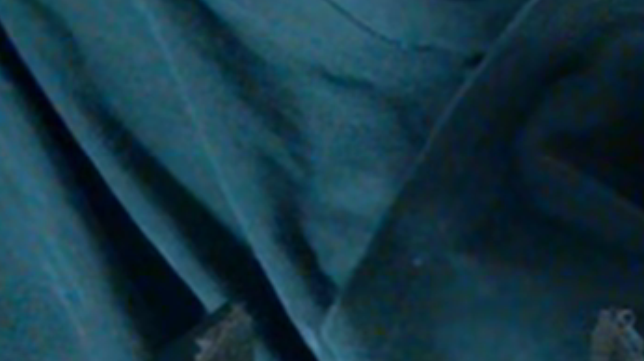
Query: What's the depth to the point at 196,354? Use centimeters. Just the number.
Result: 8.5
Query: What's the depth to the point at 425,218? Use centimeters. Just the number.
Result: 14.7
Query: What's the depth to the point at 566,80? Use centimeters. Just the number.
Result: 13.6
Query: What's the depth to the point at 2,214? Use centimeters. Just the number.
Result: 19.2
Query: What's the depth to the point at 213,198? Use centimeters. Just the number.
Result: 17.1
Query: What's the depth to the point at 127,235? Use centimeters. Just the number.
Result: 18.1
